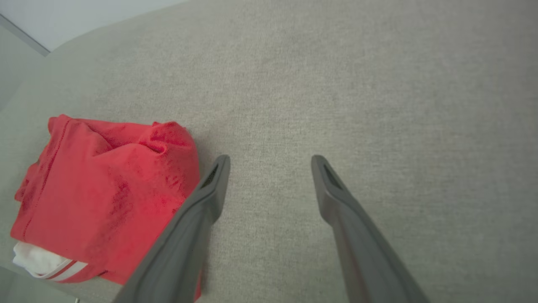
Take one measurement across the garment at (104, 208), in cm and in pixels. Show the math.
Actual span ≈ 15.5 cm
Opposite edges: (100, 274), (110, 122)
Apparent span = sqrt((110 - 100)^2 + (274 - 122)^2) = 152 px
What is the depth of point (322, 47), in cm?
22.6
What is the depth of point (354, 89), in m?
0.192
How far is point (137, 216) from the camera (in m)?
0.171
